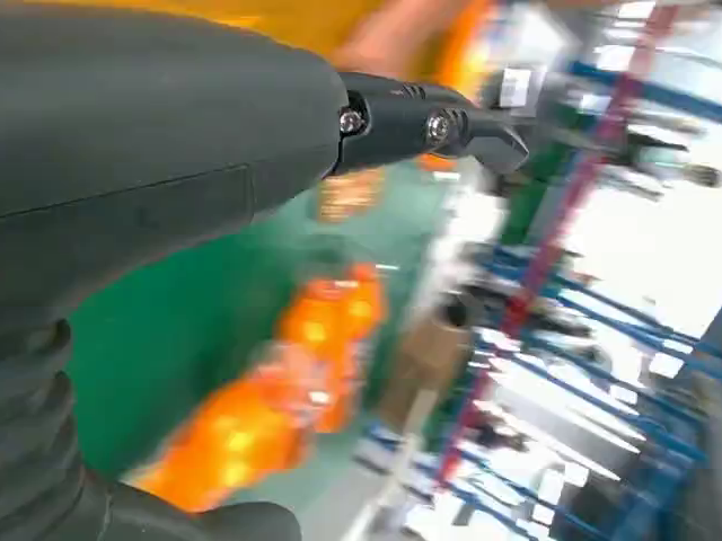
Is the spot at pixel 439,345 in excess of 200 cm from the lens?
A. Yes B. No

B. No

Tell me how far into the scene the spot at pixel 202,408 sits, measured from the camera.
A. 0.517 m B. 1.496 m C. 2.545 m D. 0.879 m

A. 0.517 m

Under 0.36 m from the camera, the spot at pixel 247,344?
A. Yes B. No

B. No

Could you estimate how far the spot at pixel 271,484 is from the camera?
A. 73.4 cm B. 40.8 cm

A. 73.4 cm

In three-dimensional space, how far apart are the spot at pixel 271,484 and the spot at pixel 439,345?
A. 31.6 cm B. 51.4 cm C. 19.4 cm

B. 51.4 cm

